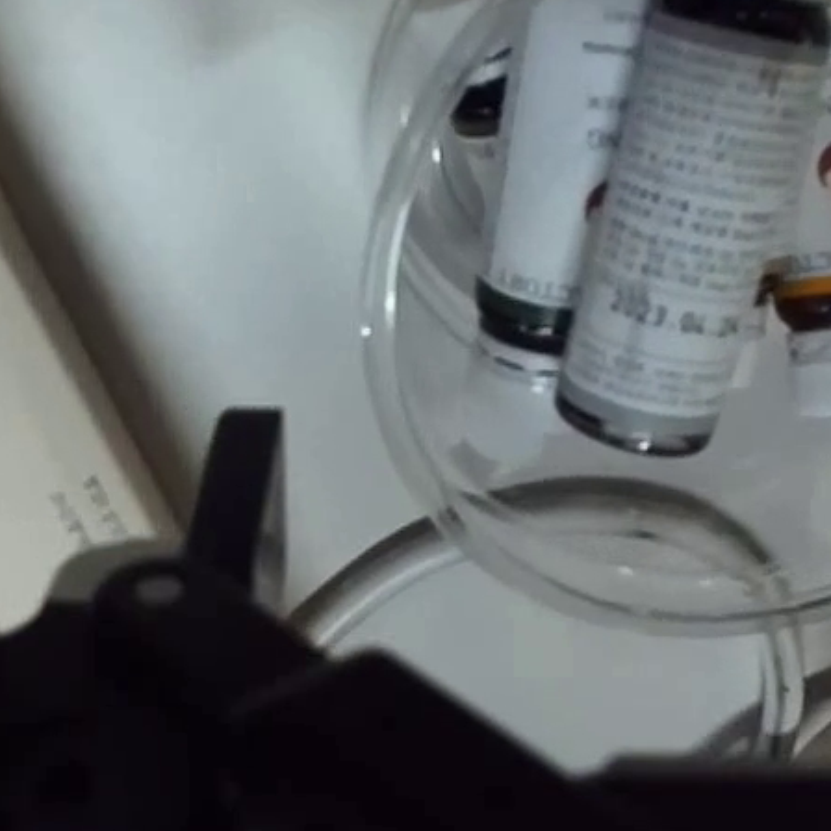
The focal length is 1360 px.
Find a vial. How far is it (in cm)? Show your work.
Position in the image: (737, 39)
Edges: (619, 140), (797, 185)
Span in pixels = sqrt((797 - 619)^2 + (185 - 140)^2) = 184 px
Physical span ≈ 2.5 cm
Depth = focal length * physical span / span in pixels = 1360 * 2.5 / 184 = 18.5 cm
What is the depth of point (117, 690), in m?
0.11
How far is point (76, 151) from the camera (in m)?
0.23
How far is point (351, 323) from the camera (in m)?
0.26
